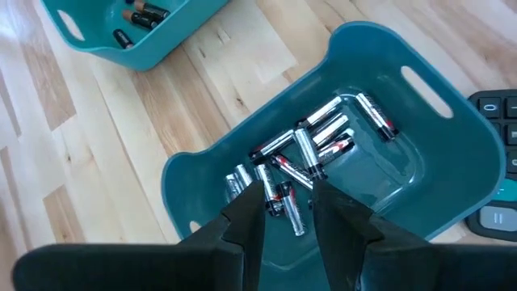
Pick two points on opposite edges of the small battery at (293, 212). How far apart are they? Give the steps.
True size ~ 4.9 cm
Edges: (282, 182), (301, 234)
Size in the image = sqrt((301 - 282)**2 + (234 - 182)**2) = 55 px
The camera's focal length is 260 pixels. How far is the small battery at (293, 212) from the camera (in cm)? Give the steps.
Distance = focal length * true size / size in the image = 260 * 4.9 / 55 = 23.2 cm
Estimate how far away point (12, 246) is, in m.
0.326
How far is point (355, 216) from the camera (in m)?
0.074
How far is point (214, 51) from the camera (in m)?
0.298
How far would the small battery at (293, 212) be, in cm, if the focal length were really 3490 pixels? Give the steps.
Distance = focal length * true size / size in the image = 3490 * 4.9 / 55 = 310.9 cm
